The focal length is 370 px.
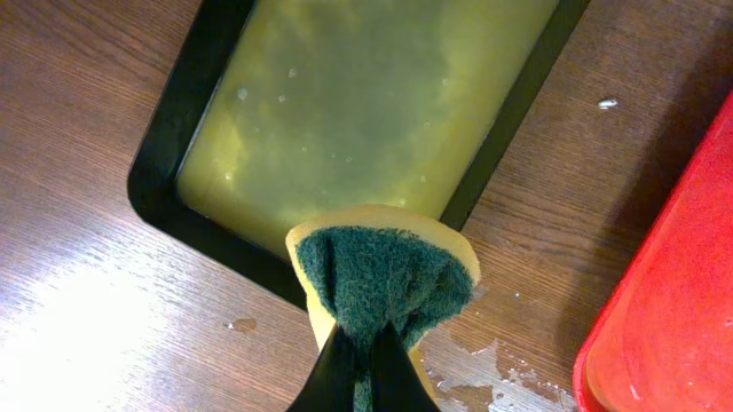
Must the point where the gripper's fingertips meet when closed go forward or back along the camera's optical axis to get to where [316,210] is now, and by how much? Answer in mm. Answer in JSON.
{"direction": "forward", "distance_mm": 153}

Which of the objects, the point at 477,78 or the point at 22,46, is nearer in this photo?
the point at 477,78

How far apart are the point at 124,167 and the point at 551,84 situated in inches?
11.59

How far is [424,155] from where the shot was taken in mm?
239

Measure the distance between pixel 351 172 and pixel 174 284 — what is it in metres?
0.153

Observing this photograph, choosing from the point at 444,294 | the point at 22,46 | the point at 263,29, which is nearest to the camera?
the point at 444,294

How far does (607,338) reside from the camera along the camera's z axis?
0.779ft

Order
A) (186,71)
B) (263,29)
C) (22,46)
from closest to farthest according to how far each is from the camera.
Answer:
(186,71), (263,29), (22,46)

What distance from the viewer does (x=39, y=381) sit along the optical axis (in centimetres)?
28.9

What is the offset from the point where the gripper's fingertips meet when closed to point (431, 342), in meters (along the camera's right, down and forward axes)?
(0.045, 0.059, 0.158)

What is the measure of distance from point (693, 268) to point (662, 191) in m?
0.051

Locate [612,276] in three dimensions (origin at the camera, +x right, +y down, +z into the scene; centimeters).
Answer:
(15.8, 4.5, 23.7)

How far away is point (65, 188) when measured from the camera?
10.63 inches

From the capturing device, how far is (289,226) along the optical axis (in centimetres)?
25.1

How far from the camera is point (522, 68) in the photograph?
8.96 inches

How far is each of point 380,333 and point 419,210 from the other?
0.163m

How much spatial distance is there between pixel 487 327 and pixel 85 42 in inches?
13.42

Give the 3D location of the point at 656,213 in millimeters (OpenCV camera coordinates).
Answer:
(182, 4, 231)

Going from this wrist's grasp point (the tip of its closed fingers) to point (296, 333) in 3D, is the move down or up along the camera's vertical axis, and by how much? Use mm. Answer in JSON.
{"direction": "down", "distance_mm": 56}

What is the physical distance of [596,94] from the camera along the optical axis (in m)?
0.229

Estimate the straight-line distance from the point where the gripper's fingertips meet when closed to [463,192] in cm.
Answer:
15.3

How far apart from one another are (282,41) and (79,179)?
179 millimetres

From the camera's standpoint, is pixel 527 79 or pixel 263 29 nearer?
pixel 527 79

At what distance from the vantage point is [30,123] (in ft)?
0.879

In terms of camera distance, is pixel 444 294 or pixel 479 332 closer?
pixel 444 294

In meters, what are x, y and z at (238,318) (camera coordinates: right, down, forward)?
(-0.092, 0.080, 0.266)

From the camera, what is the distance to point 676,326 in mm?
233
